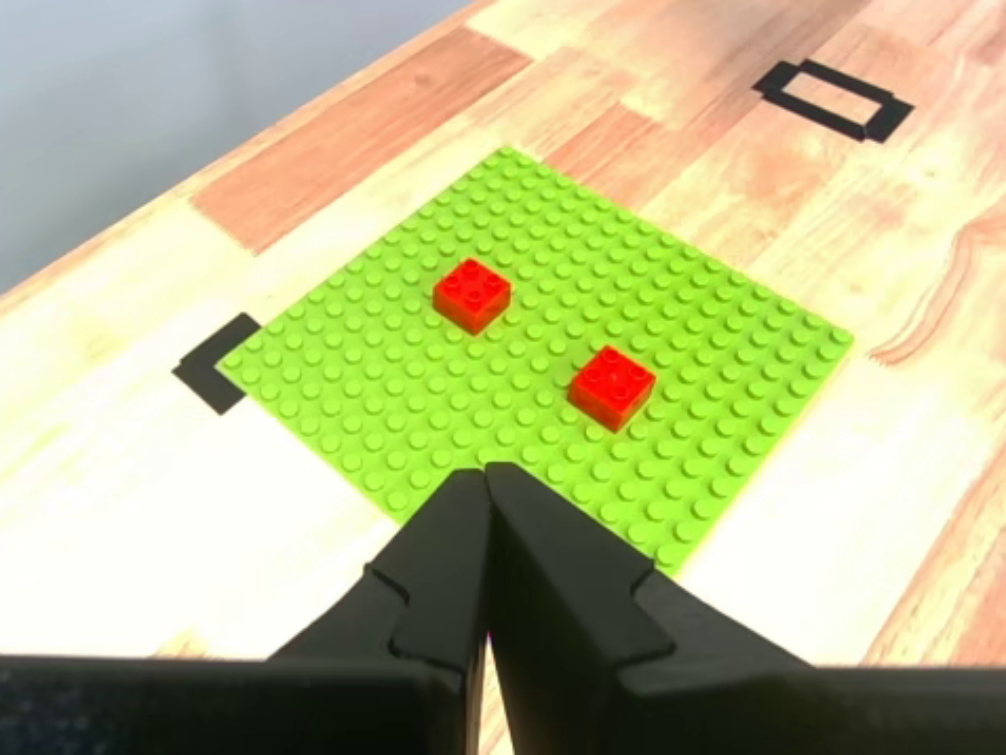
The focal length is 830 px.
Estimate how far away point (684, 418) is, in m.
0.432
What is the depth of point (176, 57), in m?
1.134
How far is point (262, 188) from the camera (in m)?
0.558
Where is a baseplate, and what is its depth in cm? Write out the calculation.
Position in the image: (399, 397)
Edges: (340, 271), (737, 489)
Size in pixels = √((737 − 340)² + (489 − 271)²) = 453 px
Actual size ≈ 25.3 cm
Distance from the camera = focal length × actual size ÷ size in pixels = 830 × 25.3 ÷ 453 = 46.4 cm
